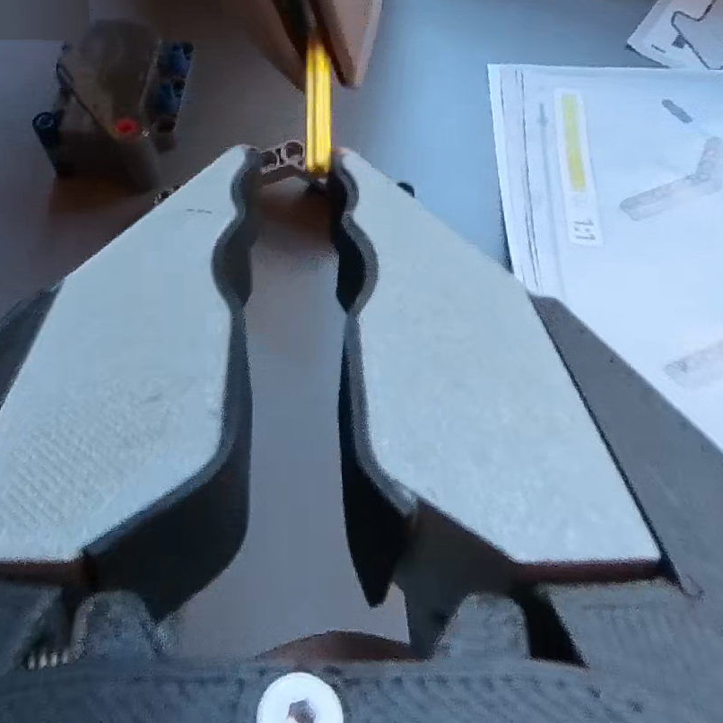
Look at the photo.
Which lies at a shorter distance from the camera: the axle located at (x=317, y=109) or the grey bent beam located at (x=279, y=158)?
The axle

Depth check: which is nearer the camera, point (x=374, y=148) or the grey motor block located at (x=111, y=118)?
The grey motor block located at (x=111, y=118)

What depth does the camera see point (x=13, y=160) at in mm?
214 mm

